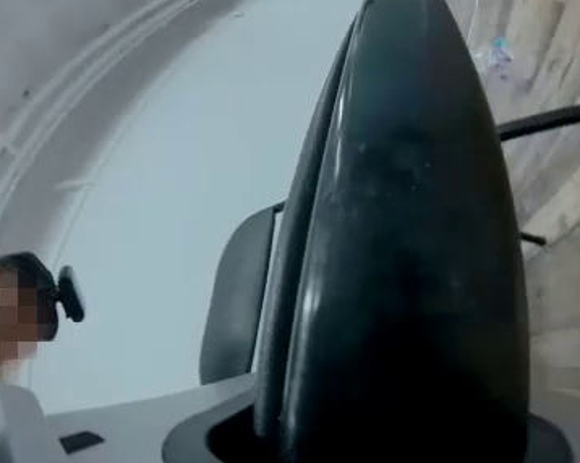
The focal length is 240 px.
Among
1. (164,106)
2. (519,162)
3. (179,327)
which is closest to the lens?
(519,162)

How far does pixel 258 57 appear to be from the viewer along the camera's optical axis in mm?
1526

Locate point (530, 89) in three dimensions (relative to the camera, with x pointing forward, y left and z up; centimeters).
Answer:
(38.5, -58.1, 39.4)

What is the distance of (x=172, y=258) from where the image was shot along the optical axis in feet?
2.994

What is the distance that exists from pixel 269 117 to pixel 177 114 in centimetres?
69.3

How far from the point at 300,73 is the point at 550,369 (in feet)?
5.264

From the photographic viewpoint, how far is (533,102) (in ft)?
1.241

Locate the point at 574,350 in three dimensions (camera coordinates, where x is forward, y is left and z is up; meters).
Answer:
(0.217, -0.498, -0.219)

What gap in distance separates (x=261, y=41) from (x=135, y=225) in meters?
1.590

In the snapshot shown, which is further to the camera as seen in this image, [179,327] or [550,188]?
[179,327]

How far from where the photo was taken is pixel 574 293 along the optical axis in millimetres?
245

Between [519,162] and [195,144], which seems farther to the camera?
[195,144]

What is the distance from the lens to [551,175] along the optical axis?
0.334m

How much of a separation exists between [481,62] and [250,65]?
4.741ft

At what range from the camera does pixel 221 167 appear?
1.059 metres

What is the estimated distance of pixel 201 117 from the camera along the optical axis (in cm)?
132.2

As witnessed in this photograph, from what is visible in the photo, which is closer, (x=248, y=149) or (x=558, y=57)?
(x=558, y=57)

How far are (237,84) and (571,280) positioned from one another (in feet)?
5.635

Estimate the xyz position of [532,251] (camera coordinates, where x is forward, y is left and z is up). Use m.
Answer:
(0.400, -0.573, -0.041)

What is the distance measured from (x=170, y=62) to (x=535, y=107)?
2.684 m

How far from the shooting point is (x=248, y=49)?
1.660 metres

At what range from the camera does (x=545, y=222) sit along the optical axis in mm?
358

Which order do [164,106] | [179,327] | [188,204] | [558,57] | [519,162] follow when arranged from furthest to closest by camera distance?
[164,106]
[188,204]
[179,327]
[519,162]
[558,57]
